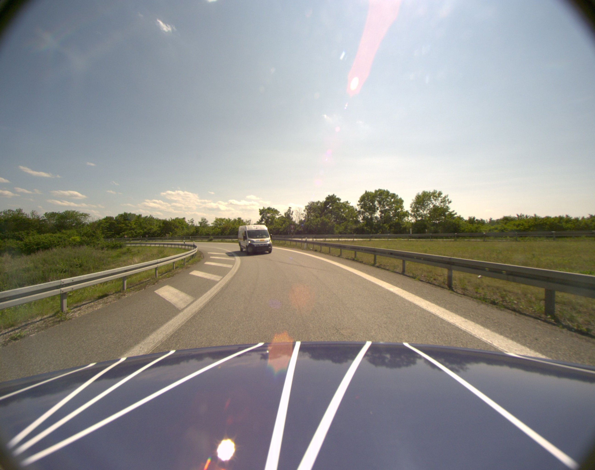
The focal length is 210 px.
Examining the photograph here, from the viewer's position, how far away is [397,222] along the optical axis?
32.8 meters

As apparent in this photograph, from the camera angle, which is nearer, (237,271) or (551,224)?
(237,271)

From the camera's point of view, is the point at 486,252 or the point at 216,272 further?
the point at 486,252

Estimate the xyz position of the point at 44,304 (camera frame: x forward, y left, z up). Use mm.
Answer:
(4326, 5257, -1393)

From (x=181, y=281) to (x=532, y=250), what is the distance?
18.2 m

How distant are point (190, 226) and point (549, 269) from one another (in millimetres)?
79375

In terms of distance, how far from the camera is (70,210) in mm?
75495

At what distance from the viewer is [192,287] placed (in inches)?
288

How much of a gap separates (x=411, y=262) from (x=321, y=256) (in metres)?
7.70

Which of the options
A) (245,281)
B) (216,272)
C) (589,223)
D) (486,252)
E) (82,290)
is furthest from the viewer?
(589,223)

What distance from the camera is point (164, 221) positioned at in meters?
75.2

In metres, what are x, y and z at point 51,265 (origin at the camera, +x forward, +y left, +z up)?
(25.05, 29.66, -3.34)

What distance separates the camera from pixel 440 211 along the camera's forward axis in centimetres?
3335

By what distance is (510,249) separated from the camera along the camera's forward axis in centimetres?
1243

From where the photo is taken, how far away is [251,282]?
7.46 meters

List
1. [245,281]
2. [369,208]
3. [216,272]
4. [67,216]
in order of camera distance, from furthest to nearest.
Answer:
1. [67,216]
2. [369,208]
3. [216,272]
4. [245,281]

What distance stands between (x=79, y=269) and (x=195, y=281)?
2863 cm

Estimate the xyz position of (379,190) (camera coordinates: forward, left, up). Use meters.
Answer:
(40.79, -15.77, 9.06)

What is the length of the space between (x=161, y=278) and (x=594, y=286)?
47.4ft

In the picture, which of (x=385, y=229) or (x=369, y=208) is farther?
(x=369, y=208)

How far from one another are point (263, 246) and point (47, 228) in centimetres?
10238

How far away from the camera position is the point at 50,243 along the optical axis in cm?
3830

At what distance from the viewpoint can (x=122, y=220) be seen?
255ft
